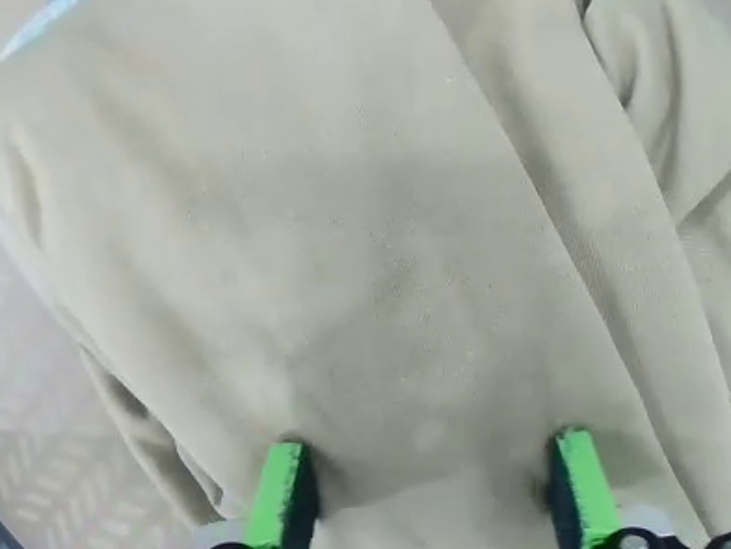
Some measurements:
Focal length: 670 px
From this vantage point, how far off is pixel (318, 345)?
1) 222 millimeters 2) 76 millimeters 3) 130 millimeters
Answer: 3)
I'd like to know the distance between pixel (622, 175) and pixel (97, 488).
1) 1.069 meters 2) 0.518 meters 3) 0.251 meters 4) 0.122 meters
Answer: 3)
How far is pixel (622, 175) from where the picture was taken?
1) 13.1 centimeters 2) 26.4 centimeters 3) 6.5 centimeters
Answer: 1)
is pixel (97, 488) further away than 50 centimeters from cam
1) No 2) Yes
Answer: 1)
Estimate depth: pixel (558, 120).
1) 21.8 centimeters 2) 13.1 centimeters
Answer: 2)
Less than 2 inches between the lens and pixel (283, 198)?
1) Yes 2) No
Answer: 2)
